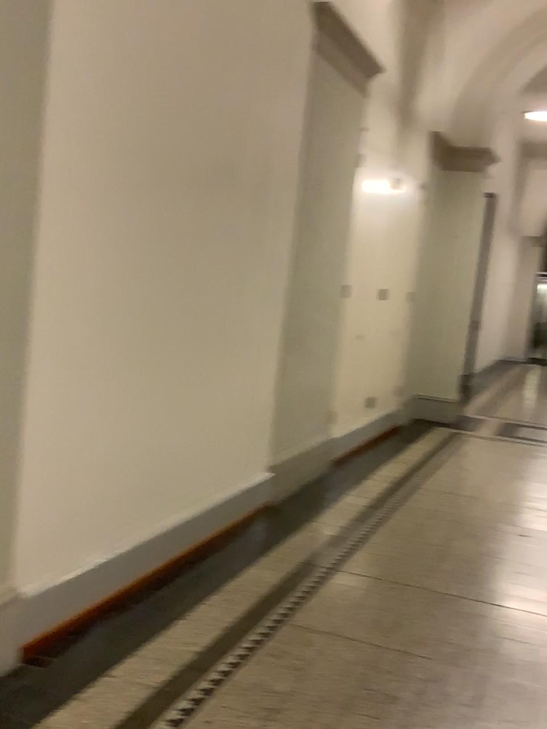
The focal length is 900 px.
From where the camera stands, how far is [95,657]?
315cm

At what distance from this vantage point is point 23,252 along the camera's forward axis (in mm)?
2796

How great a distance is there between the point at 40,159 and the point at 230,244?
1.59m

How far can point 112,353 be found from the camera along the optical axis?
3.40 metres

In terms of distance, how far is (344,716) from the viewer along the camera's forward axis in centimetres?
292

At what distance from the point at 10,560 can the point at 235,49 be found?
2.44 metres

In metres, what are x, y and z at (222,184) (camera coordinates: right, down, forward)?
(-0.24, -0.83, 4.13)

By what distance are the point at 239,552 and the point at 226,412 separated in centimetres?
71

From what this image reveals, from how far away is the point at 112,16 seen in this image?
308cm

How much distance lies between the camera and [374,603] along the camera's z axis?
13.2 feet

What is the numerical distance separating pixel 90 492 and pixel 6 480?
0.57 metres

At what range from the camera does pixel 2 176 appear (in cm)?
265

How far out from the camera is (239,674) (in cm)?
316

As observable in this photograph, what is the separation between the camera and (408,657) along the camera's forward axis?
345 cm

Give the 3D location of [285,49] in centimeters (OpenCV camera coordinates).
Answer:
(6, -163, 466)

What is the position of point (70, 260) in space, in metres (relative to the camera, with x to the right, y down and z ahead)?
(-0.69, -0.35, 3.06)

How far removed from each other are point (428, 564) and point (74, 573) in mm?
2025
